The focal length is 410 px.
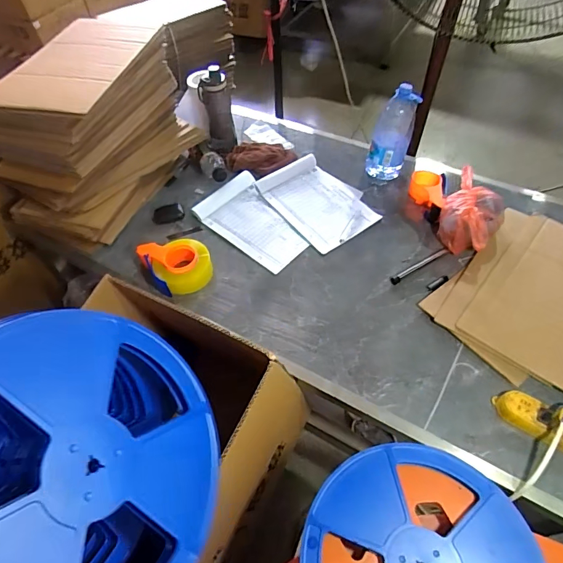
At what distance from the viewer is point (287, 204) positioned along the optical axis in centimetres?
113.0

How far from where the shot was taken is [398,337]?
2.883ft

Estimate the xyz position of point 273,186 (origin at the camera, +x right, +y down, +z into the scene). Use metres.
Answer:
(-0.024, -0.268, 1.168)

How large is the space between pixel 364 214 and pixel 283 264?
269 millimetres

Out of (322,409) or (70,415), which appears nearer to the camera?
(70,415)

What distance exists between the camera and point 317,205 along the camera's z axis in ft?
3.680

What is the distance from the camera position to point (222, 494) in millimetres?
774

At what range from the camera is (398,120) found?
3.591ft

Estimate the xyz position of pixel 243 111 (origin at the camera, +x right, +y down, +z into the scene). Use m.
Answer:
(-0.139, -0.616, 1.492)

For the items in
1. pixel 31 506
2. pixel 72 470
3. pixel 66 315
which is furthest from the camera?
pixel 66 315

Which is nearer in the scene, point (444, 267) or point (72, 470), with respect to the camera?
point (72, 470)

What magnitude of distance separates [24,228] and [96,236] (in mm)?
271

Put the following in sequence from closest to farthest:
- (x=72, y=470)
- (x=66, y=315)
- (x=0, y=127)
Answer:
(x=72, y=470) < (x=66, y=315) < (x=0, y=127)

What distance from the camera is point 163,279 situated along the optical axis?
3.088 ft

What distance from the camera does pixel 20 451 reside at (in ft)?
1.359

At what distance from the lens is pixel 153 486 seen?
458mm

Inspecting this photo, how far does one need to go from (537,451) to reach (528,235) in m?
0.503

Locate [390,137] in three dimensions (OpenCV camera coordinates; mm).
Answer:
(302, -402, 1147)

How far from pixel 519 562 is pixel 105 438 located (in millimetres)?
563

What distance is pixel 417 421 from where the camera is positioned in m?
0.777

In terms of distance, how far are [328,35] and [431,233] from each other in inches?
72.35

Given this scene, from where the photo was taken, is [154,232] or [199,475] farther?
[154,232]

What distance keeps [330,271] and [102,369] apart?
641 millimetres
